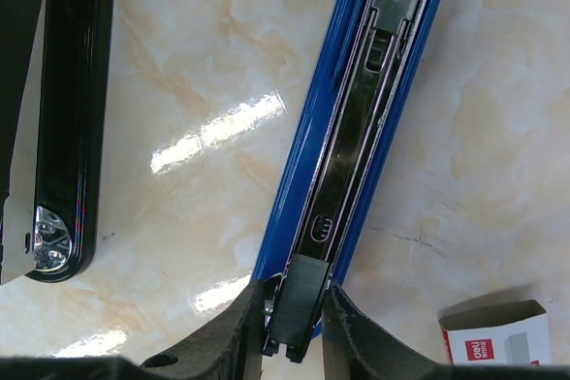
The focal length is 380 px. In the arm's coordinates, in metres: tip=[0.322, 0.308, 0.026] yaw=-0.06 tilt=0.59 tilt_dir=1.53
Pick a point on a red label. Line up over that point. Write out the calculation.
Red label: at (480, 349)
Going straight down, the gripper lands at: (294, 287)
Error right in the image ≈ 0.076 m
Error up in the image ≈ -0.025 m
Image right, in the arm's axes = (cos(yaw), sin(yaw)) = (cos(-0.06), sin(-0.06)) = (0.998, -0.060)
Image up, in the arm's axes = (-sin(yaw), cos(yaw)) = (0.060, 0.998)
Move = error right · image right + error up · image up = 0.076 · (0.998, -0.060) + (-0.025) · (0.060, 0.998) = (0.074, -0.030) m
New position = tip + move = (0.322, 0.308) + (0.074, -0.030) = (0.396, 0.278) m
Distance to move = √(0.074² + (-0.030)²) = 0.080 m
Lined up before moving (within 0.02 m)? 0.080 ≥ 0.02, so no
